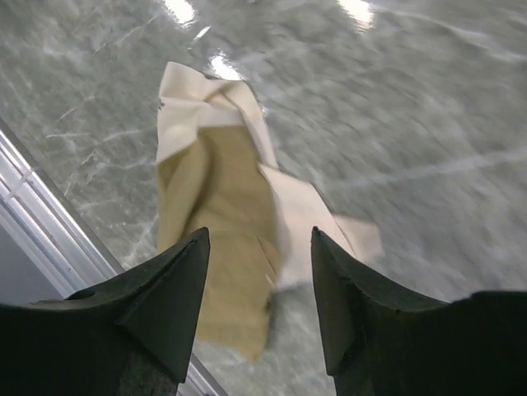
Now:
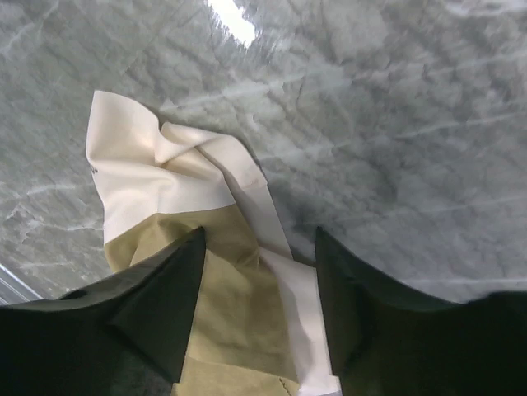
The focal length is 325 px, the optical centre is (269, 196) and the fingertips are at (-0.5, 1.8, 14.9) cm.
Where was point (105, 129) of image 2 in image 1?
[172, 82]
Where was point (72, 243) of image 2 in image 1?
[125, 180]
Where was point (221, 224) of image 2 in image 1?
[235, 140]
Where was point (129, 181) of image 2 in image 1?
[182, 112]
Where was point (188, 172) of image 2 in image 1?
[218, 105]
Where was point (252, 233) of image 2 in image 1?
[253, 150]
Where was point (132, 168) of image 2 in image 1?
[185, 102]
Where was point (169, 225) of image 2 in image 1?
[203, 138]
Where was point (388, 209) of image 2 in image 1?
[334, 127]
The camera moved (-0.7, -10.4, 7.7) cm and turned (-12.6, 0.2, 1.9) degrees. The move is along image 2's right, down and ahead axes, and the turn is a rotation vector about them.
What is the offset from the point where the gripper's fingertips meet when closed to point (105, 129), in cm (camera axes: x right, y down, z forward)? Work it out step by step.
Match in image 1: (172, 82)
Lens distortion: small
With the camera's turn undone = (172, 82) rotated by (12.6, -0.2, -1.9) degrees = (155, -3)
Shift in y = -3 - 129 = -132 px
Pixels from centre = -3 - 196 = -199 px
Depth = (focal length × move down - pixels from centre × move ahead) / shift = (325 × (-10.4) - (-199) × 7.7) / (-132) = (-3380 - (-1532.3)) / (-132) = -1847.7 / (-132) = 14.0 cm
Right of the camera = (x - centre x) × depth / focal length = (105 - 269) × 14.0 / 325 = -7.1 cm
Down from the camera = (y - centre y) × depth / focal length = (129 - 196) × 14.0 / 325 = -2.9 cm
Offset = (right, down, depth) - fingertips = (-7.1, -2.9, 14.0) - (-0.5, 1.8, 14.9) = (-6.6, -4.7, -0.9) cm
Between the fingers? no
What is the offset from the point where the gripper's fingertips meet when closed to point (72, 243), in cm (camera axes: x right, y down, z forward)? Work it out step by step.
Match in image 1: (125, 180)
Lens distortion: small
With the camera's turn undone = (125, 180) rotated by (12.6, -0.2, -1.9) degrees = (117, 111)
Shift in y = 111 - 243 = -132 px
Pixels from centre = 111 - 196 = -85 px
Depth = (focal length × move down - pixels from centre × move ahead) / shift = (325 × (-10.4) - (-85) × 7.7) / (-132) = (-3380 - (-654.5)) / (-132) = -2725.5 / (-132) = 20.6 cm
Right of the camera ≈ -12.7 cm
Down from the camera ≈ 3.1 cm
Offset = (right, down, depth) - fingertips = (-12.7, 3.1, 20.6) - (-0.5, 1.8, 14.9) = (-12.2, 1.3, 5.7) cm
Between the fingers? no
